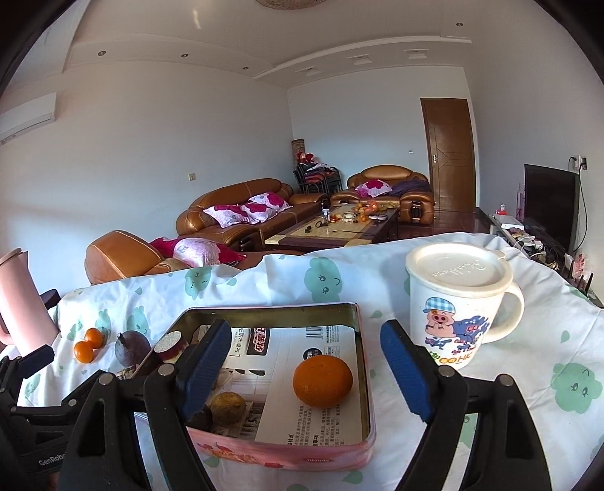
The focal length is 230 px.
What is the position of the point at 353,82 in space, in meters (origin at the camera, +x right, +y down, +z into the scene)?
(0.909, -3.322, 3.326)

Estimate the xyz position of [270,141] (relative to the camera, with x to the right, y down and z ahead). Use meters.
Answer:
(-0.615, -2.102, 3.705)

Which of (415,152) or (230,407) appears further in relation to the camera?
(415,152)

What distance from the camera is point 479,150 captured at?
9.069ft

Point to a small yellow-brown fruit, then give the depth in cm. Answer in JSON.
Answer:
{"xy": [227, 406], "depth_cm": 15.2}

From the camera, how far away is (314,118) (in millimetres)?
3947

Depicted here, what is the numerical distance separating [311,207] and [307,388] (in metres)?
3.140

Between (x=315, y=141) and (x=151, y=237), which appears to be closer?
(x=151, y=237)

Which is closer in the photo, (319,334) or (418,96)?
(319,334)

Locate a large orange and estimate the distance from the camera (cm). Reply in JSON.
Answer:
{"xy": [323, 380], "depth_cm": 15.5}

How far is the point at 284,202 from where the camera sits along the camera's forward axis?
3.162 meters

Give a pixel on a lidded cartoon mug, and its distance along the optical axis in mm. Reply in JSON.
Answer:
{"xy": [458, 302], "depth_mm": 133}

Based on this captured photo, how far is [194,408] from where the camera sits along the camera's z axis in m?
0.061

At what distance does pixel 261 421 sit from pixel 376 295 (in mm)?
183

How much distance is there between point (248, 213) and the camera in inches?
100.55

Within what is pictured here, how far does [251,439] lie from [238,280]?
18.8cm

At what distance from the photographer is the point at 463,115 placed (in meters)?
2.726

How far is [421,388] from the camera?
64mm

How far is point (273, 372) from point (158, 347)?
116 millimetres

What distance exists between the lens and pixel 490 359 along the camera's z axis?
159mm

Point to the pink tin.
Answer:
(363, 382)
